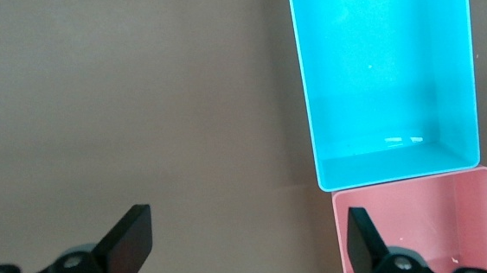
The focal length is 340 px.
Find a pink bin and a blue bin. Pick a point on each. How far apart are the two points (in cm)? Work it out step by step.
Pink bin: pixel (437, 216), depth ≈ 60.2 cm
Blue bin: pixel (382, 22), depth ≈ 55.7 cm
Gap in the image plane ≈ 36.1 cm
Depth gap = 60.2 − 55.7 = 4.5 cm
Distance = √(gap in the image plane² + depth gap²) = √(36.1² + 4.5²) = 36.4 cm
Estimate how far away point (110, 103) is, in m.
0.577
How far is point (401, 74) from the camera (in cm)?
56.9
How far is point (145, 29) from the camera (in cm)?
55.9
